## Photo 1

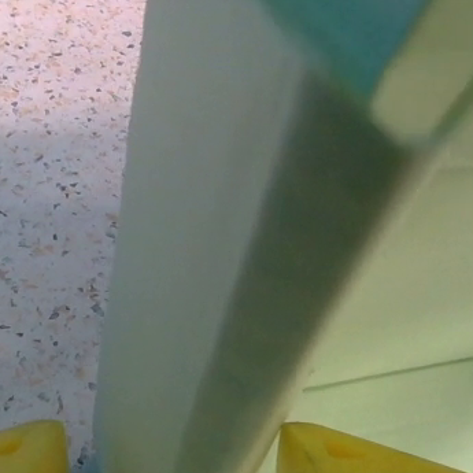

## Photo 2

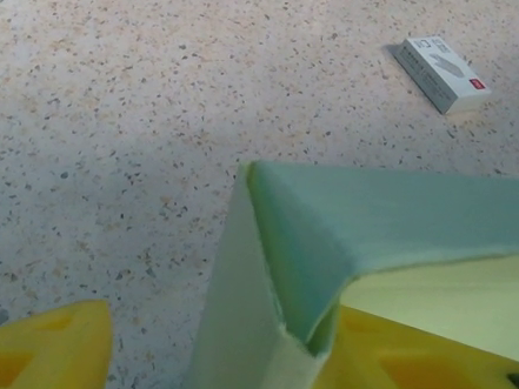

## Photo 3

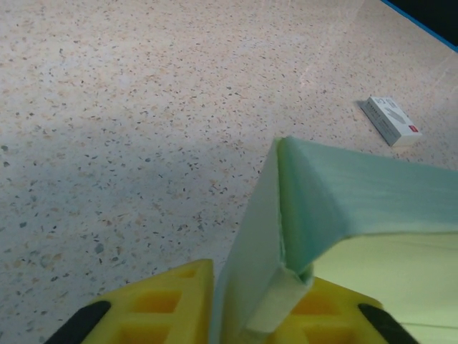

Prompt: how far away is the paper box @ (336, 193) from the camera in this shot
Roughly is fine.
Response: About 60 millimeters

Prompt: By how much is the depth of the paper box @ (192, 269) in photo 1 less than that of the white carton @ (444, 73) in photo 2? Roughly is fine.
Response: 215 millimeters

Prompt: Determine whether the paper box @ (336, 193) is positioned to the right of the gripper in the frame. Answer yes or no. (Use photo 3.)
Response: Yes

